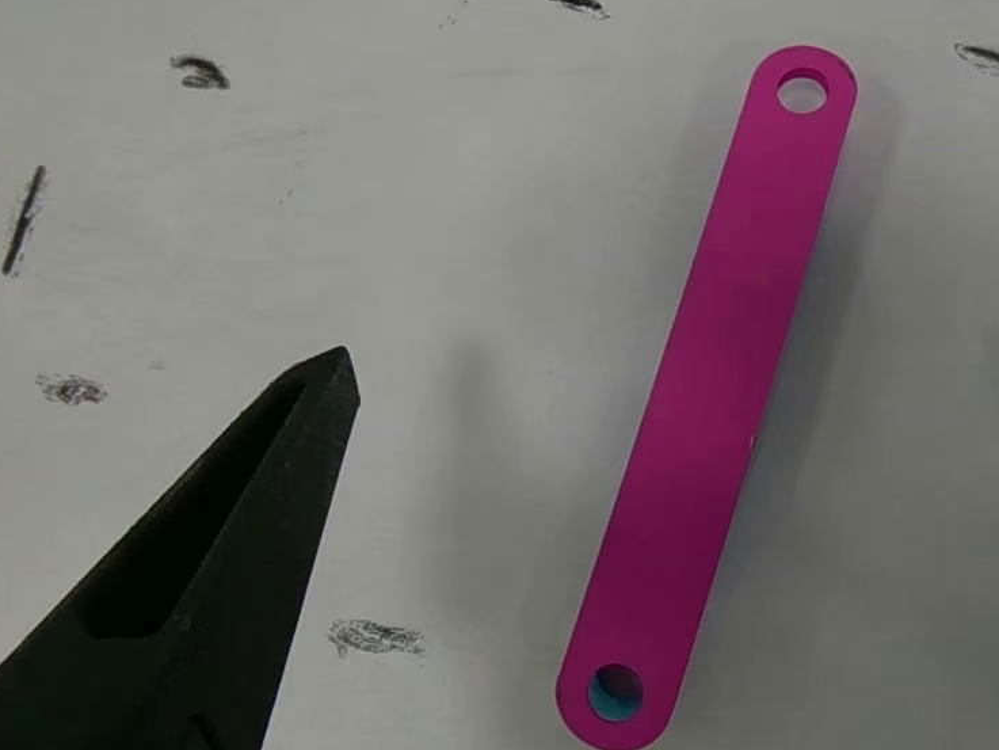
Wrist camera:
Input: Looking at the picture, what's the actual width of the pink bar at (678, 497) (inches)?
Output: 0.8 inches
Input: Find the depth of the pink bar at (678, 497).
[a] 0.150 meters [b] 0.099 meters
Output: a
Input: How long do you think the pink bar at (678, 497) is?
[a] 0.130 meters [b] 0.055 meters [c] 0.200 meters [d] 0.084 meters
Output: a
